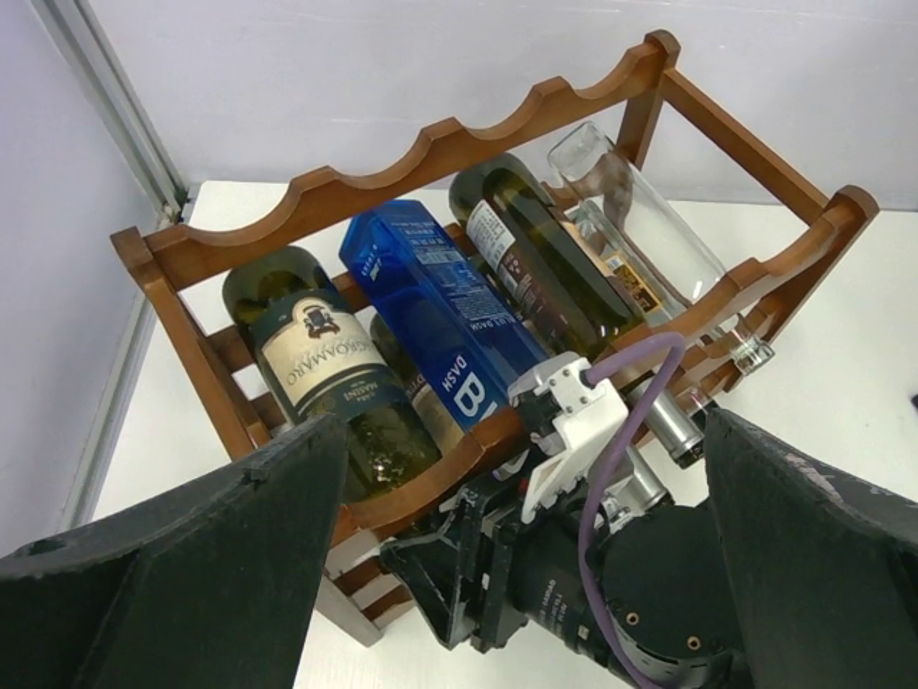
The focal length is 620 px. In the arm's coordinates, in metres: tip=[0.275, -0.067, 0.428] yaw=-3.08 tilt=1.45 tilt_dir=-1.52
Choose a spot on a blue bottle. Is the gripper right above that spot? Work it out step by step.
Blue bottle: at (465, 338)
Where the gripper would land: (491, 592)
Error right in the picture: about -0.021 m
Error up in the picture: about 0.161 m
Picture right, in the arm's axes = (cos(yaw), sin(yaw)) = (cos(-3.08), sin(-3.08)) = (-0.998, -0.062)
Picture up, in the arm's axes = (-sin(yaw), cos(yaw)) = (0.062, -0.998)
Move = error right * picture right + error up * picture up = -0.021 * (-0.998, -0.062) + 0.161 * (0.062, -0.998) = (0.031, -0.159) m
New position = tip + move = (0.275, -0.067) + (0.031, -0.159) = (0.306, -0.226) m
Length of the move = sqrt(0.031^2 + (-0.159)^2) = 0.162 m
Lined up (within 0.02 m)? 0.162 >= 0.02, so no
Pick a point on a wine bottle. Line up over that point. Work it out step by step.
Wine bottle: at (326, 372)
Where the gripper would land: (491, 592)
Error right in the picture: about -0.105 m
Error up in the picture: about 0.130 m
Picture right, in the arm's axes = (cos(yaw), sin(yaw)) = (cos(-3.08), sin(-3.08)) = (-0.998, -0.062)
Picture up, in the arm's axes = (-sin(yaw), cos(yaw)) = (0.062, -0.998)
Move = error right * picture right + error up * picture up = -0.105 * (-0.998, -0.062) + 0.130 * (0.062, -0.998) = (0.113, -0.123) m
New position = tip + move = (0.275, -0.067) + (0.113, -0.123) = (0.388, -0.190) m
Length of the move = sqrt(0.113^2 + (-0.123)^2) = 0.167 m
Lined up before moving (within 0.02 m)? 0.167 >= 0.02, so no
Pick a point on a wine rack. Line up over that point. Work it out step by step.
Wine rack: at (181, 254)
Where the gripper would land: (491, 592)
Error right in the picture: about -0.186 m
Error up in the picture: about 0.174 m
Picture right, in the arm's axes = (cos(yaw), sin(yaw)) = (cos(-3.08), sin(-3.08)) = (-0.998, -0.062)
Picture up, in the arm's axes = (-sin(yaw), cos(yaw)) = (0.062, -0.998)
Move = error right * picture right + error up * picture up = -0.186 * (-0.998, -0.062) + 0.174 * (0.062, -0.998) = (0.196, -0.162) m
New position = tip + move = (0.275, -0.067) + (0.196, -0.162) = (0.471, -0.229) m
Length of the move = sqrt(0.196^2 + (-0.162)^2) = 0.254 m
Lined up before moving (within 0.02 m)? 0.254 >= 0.02, so no
